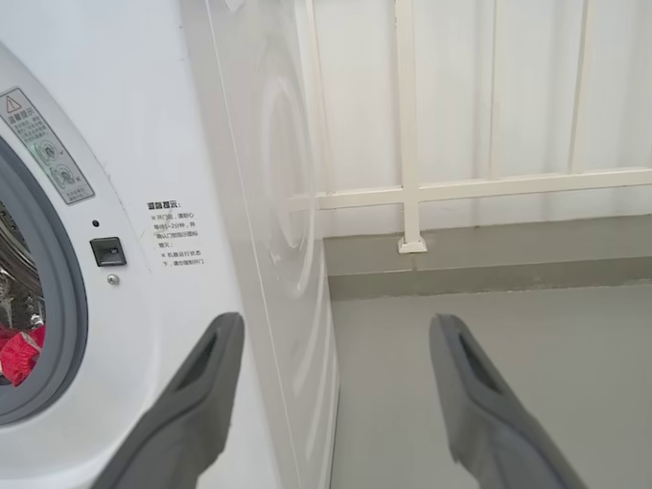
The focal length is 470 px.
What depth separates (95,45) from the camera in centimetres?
28.2

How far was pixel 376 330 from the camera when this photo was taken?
1.094m

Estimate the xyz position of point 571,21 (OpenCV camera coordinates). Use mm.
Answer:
(606, -550, 1205)

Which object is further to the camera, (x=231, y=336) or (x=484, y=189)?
(x=484, y=189)

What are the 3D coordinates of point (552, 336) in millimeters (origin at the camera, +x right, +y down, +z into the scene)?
(488, 198, 1001)

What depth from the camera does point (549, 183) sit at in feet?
4.157

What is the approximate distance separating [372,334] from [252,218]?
0.756 meters

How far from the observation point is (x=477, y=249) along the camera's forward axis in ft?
4.214

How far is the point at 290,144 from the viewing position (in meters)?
0.562

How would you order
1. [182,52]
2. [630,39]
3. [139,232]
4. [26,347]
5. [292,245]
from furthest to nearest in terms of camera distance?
[630,39] > [292,245] > [26,347] > [139,232] > [182,52]

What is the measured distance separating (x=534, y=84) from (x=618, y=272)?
52.8cm

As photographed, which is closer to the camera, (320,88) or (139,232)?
(139,232)

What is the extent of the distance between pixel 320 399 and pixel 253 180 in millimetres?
382

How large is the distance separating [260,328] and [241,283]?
5.5cm

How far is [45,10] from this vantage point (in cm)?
27.7

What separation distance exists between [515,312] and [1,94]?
1067mm

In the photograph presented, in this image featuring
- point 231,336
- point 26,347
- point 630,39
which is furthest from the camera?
point 630,39

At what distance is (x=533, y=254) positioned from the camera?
4.002ft

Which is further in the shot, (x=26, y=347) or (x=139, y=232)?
(x=26, y=347)

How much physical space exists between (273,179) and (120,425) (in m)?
0.271

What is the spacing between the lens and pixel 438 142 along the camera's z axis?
1.343 m

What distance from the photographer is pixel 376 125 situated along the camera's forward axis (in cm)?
133.0

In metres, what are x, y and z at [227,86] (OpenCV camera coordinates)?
(-0.070, -0.111, 0.341)
